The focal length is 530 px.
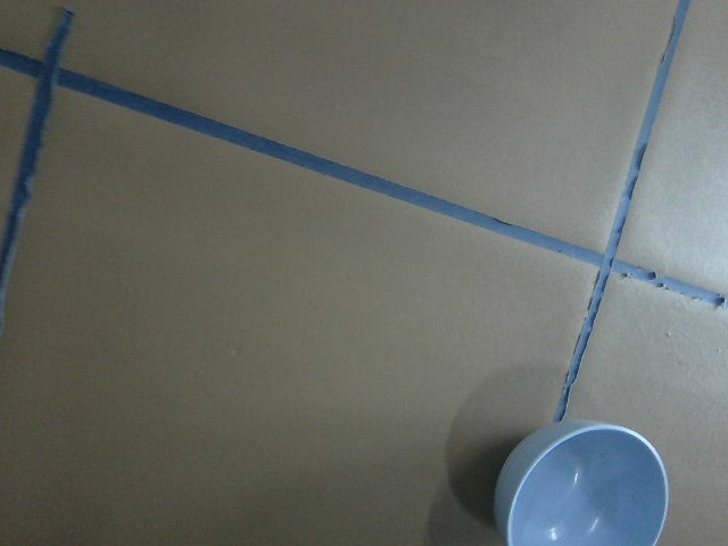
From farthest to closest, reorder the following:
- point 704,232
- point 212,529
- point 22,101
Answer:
1. point 704,232
2. point 212,529
3. point 22,101

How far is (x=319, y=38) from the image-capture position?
33.4 cm

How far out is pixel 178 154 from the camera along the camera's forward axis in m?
0.320

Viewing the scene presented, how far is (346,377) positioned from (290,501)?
0.094 m

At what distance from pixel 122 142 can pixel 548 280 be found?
0.308 metres

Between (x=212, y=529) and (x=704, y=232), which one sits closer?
(x=212, y=529)

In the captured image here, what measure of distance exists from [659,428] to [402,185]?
0.310 m

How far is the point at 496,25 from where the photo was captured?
14.39 inches

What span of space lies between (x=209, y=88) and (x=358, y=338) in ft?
0.611

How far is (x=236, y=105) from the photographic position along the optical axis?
0.326 m

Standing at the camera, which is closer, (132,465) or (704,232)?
(132,465)

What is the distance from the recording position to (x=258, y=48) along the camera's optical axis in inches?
12.80

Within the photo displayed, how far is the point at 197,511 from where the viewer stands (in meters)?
0.349

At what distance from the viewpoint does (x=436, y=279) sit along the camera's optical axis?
0.376 meters

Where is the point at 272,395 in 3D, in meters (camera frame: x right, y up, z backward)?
(-0.061, -0.080, -0.354)

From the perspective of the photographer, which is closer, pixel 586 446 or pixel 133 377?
pixel 133 377

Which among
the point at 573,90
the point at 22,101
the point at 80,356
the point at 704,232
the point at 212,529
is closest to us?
the point at 22,101

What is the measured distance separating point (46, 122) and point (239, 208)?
116 millimetres

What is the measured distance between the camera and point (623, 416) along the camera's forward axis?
0.439 m

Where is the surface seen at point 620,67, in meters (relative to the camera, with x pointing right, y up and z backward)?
(0.192, 0.157, -0.397)

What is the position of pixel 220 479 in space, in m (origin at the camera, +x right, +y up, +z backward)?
(-0.096, -0.135, -0.350)

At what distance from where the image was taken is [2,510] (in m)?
0.317

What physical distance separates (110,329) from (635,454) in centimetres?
37.2
